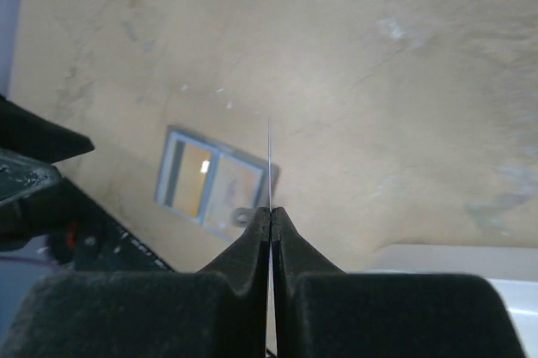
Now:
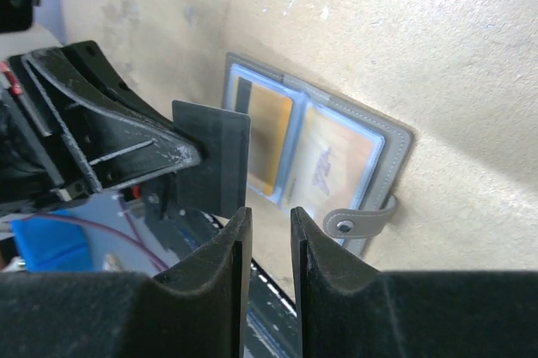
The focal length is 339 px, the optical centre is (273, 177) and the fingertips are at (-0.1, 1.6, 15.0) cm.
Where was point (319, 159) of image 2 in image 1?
[228, 187]
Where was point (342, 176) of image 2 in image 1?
[242, 195]
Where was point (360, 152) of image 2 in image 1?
[251, 179]
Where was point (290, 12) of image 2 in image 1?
[210, 103]
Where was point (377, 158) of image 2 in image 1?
[260, 182]
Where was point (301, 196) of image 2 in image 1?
[216, 212]
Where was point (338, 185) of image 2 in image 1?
[239, 201]
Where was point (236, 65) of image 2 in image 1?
[174, 132]
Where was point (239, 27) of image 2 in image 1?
[176, 110]
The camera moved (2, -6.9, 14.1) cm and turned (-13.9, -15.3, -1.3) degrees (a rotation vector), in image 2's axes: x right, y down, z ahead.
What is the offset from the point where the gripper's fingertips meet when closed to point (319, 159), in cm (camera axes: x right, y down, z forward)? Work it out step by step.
Same point in image 1: (228, 187)
Lens distortion: small
Without the rotation = (228, 187) rotated by (13.9, 15.3, 1.3) degrees = (320, 103)
Shift in y = 103 - 159 = -56 px
Pixels from centre = 103 - 177 = -74 px
Depth = (focal length * move down - pixels from centre * move ahead) / shift = (339 * (-6.9) - (-74) * 14.1) / (-56) = (-2339.1 - (-1043.4)) / (-56) = -1295.7 / (-56) = 23.1 cm
Right of the camera = (x - centre x) * depth / focal length = (319 - 273) * 23.1 / 339 = 3.1 cm
Down from the camera = (y - centre y) * depth / focal length = (159 - 177) * 23.1 / 339 = -1.2 cm
From the fingertips = (right, down, depth) - fingertips = (3.1, -1.2, 23.1) - (-0.1, 1.6, 15.0) = (3.2, -2.8, 8.1) cm
Between the fingers? no
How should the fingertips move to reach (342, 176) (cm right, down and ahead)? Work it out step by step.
Same point in image 1: (242, 195)
Lens distortion: small
Without the rotation = (242, 195) rotated by (13.9, 15.3, 1.3) degrees = (334, 112)
Shift in y = 112 - 176 = -64 px
Pixels from centre = 112 - 177 = -65 px
Depth = (focal length * move down - pixels from centre * move ahead) / shift = (339 * (-6.9) - (-65) * 14.1) / (-64) = (-2339.1 - (-916.5)) / (-64) = -1422.6 / (-64) = 22.2 cm
Right of the camera = (x - centre x) * depth / focal length = (342 - 273) * 22.2 / 339 = 4.5 cm
Down from the camera = (y - centre y) * depth / focal length = (176 - 177) * 22.2 / 339 = -0.1 cm
From the fingertips = (right, down, depth) - fingertips = (4.5, -0.1, 22.2) - (-0.1, 1.6, 15.0) = (4.6, -1.7, 7.2) cm
Between the fingers? no
